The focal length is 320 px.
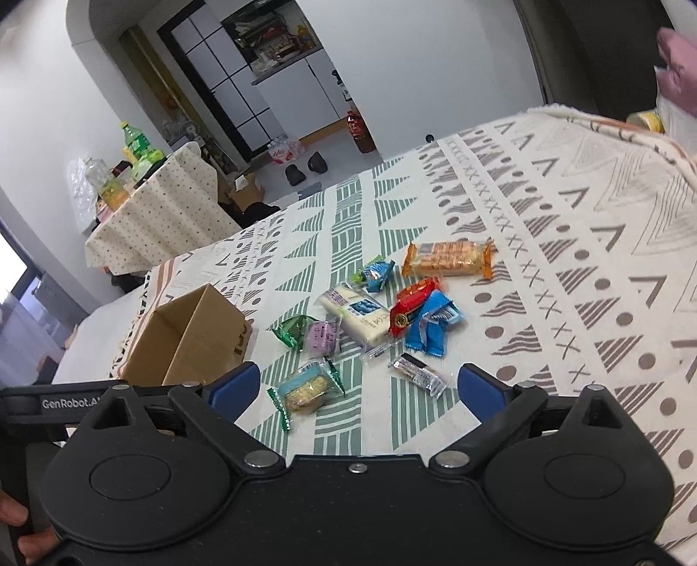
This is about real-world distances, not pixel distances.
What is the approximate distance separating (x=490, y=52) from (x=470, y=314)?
142.9 centimetres

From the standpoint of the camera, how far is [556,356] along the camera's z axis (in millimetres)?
227

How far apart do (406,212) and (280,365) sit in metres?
0.282

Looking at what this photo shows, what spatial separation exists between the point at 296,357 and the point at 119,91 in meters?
2.002

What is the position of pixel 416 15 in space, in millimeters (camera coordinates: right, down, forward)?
(250, -1156, 1007)

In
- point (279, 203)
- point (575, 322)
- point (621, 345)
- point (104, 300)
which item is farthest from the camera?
point (279, 203)

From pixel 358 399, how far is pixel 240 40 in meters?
3.217

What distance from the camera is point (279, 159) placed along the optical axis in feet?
8.102

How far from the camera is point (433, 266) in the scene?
34.8 cm

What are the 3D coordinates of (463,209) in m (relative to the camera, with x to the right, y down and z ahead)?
(0.143, -0.104, 0.414)

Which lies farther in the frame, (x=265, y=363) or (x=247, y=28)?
(x=247, y=28)

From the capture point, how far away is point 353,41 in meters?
1.110

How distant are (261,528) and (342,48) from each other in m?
1.531

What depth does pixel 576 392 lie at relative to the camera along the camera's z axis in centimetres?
19.8

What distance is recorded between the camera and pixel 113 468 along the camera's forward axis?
0.042m

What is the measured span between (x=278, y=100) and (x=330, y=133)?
1.752ft

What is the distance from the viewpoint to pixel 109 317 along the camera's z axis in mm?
886

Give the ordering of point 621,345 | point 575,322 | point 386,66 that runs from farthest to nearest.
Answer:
point 386,66
point 575,322
point 621,345

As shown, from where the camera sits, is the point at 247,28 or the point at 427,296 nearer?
the point at 427,296

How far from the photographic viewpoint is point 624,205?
10.58 inches

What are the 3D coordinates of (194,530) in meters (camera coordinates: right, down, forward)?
(-0.025, 0.037, 0.034)

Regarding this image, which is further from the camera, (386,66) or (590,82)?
(386,66)

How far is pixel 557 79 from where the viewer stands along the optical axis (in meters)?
0.454
